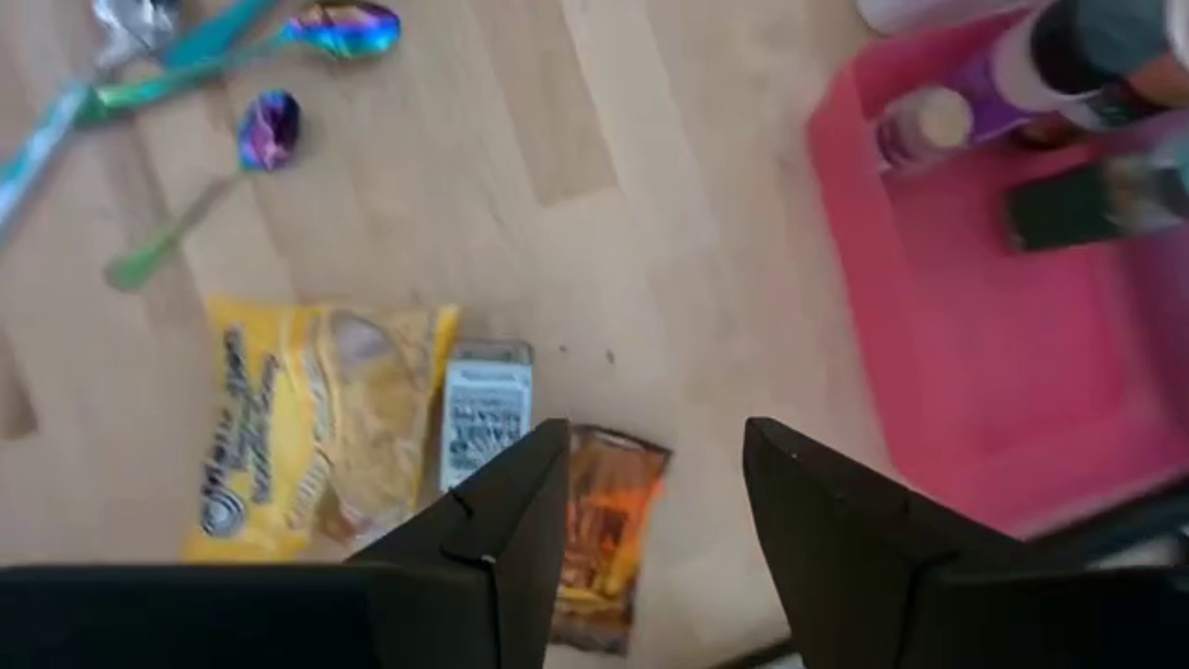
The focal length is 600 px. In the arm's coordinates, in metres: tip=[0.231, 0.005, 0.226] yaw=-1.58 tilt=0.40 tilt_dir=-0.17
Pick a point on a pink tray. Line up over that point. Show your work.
Pink tray: pixel (1006, 335)
Where the gripper would land: (588, 387)
Gap right in the picture ≈ 0.260 m
Gap up in the picture ≈ 0.031 m
Picture right, in the arm's axes = (cos(yaw), sin(yaw)) = (cos(-1.58), sin(-1.58)) = (-0.009, -1.000)
Picture up, in the arm's axes = (-sin(yaw), cos(yaw)) = (1.000, -0.009)
Move = gap right * picture right + gap up * picture up = 0.260 * (-0.009, -1.000) + 0.031 * (1.000, -0.009) = (0.029, -0.260) m
New position = tip + move = (0.231, 0.005) + (0.029, -0.260) = (0.260, -0.255) m
Distance to move = sqrt(0.029^2 + (-0.260)^2) = 0.262 m
Lined up before the move (within 0.02 m)? 0.262 >= 0.02, so no
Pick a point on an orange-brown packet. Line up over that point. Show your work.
Orange-brown packet: pixel (599, 539)
Where the gripper would land: (588, 387)
Gap right in the picture ≈ 0.005 m
Gap up in the picture ≈ -0.080 m
Picture right, in the arm's axes = (cos(yaw), sin(yaw)) = (cos(-1.58), sin(-1.58)) = (-0.009, -1.000)
Picture up, in the arm's axes = (-sin(yaw), cos(yaw)) = (1.000, -0.009)
Move = gap right * picture right + gap up * picture up = 0.005 * (-0.009, -1.000) + (-0.080) * (1.000, -0.009) = (-0.080, -0.004) m
New position = tip + move = (0.231, 0.005) + (-0.080, -0.004) = (0.151, 0.001) m
Distance to move = sqrt((-0.080)^2 + (-0.004)^2) = 0.080 m
Lined up before the move (within 0.02 m)? 0.080 >= 0.02, so no
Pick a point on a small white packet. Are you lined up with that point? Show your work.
Small white packet: pixel (482, 413)
Where the gripper would land: (588, 387)
Gap right in the picture ≈ -0.054 m
Gap up in the picture ≈ -0.010 m
Picture right, in the arm's axes = (cos(yaw), sin(yaw)) = (cos(-1.58), sin(-1.58)) = (-0.009, -1.000)
Picture up, in the arm's axes = (-sin(yaw), cos(yaw)) = (1.000, -0.009)
Move = gap right * picture right + gap up * picture up = -0.054 * (-0.009, -1.000) + (-0.010) * (1.000, -0.009) = (-0.010, 0.054) m
New position = tip + move = (0.231, 0.005) + (-0.010, 0.054) = (0.221, 0.059) m
Distance to move = sqrt((-0.010)^2 + 0.054^2) = 0.055 m
Lined up (within 0.02 m)? 0.055 >= 0.02, so no
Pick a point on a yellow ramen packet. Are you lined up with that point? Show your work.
Yellow ramen packet: pixel (305, 428)
Where the gripper would land: (588, 387)
Gap right in the picture ≈ -0.132 m
Gap up in the picture ≈ -0.016 m
Picture right, in the arm's axes = (cos(yaw), sin(yaw)) = (cos(-1.58), sin(-1.58)) = (-0.009, -1.000)
Picture up, in the arm's axes = (-sin(yaw), cos(yaw)) = (1.000, -0.009)
Move = gap right * picture right + gap up * picture up = -0.132 * (-0.009, -1.000) + (-0.016) * (1.000, -0.009) = (-0.015, 0.132) m
New position = tip + move = (0.231, 0.005) + (-0.015, 0.132) = (0.216, 0.137) m
Distance to move = sqrt((-0.015)^2 + 0.132^2) = 0.133 m
Lined up (within 0.02 m)? 0.133 >= 0.02, so no
